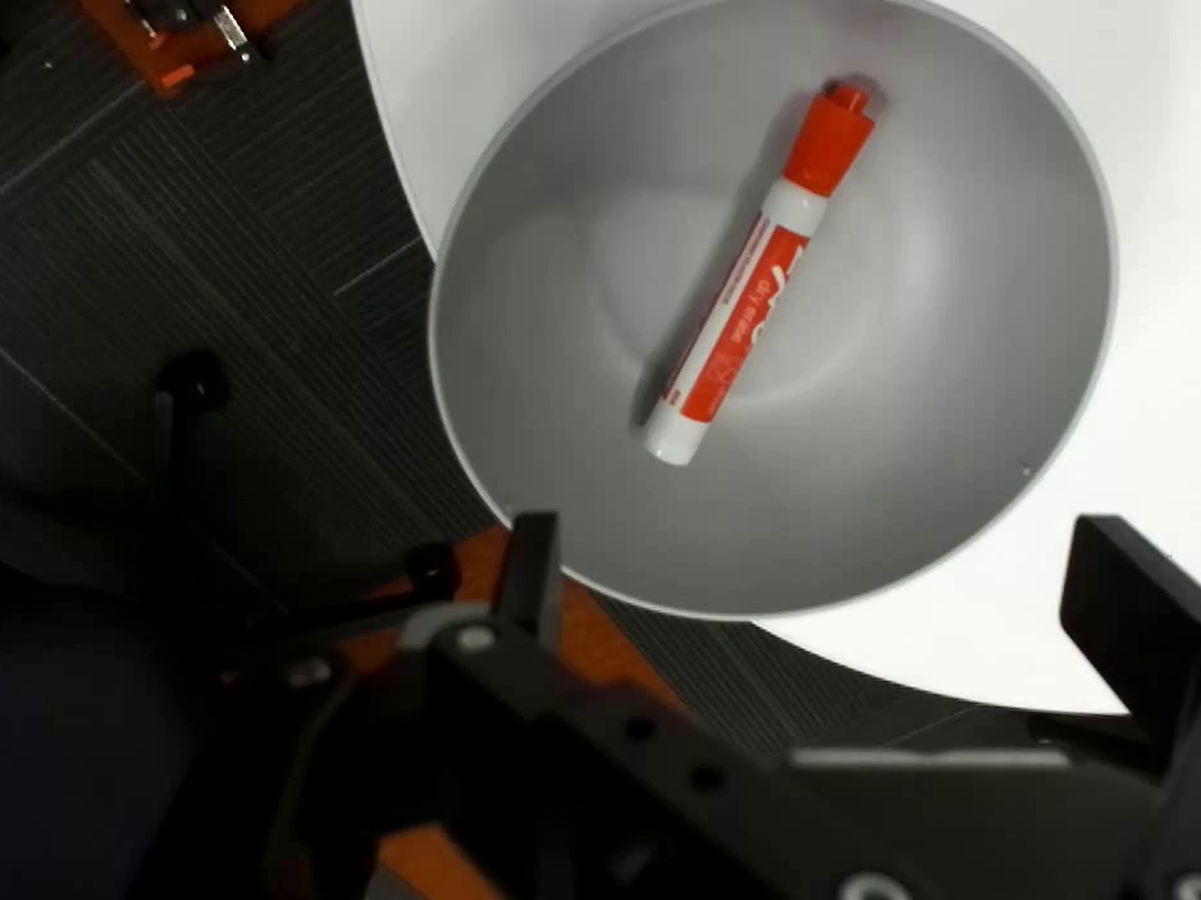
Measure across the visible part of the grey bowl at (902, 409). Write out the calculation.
Physical size: about 16.6 cm
Edges: (459, 458), (1085, 145)
Size in pixels = sqrt((1085 - 459)^2 + (458 - 145)^2) = 700 px
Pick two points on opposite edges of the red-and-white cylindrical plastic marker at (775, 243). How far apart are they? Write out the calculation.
Physical size: about 12.2 cm
Edges: (663, 460), (857, 86)
Size in pixels = sqrt((857 - 663)^2 + (460 - 86)^2) = 421 px
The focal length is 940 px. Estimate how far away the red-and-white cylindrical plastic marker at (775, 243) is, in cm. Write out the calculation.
Depth = focal length * physical size / size in pixels = 940 * 12.2 / 421 = 27.2 cm
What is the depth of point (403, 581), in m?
1.27
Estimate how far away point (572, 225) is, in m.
0.27
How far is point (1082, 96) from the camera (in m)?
0.27
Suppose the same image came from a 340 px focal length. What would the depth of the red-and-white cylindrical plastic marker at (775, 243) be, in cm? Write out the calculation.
Depth = focal length * physical size / size in pixels = 340 * 12.2 / 421 = 9.9 cm
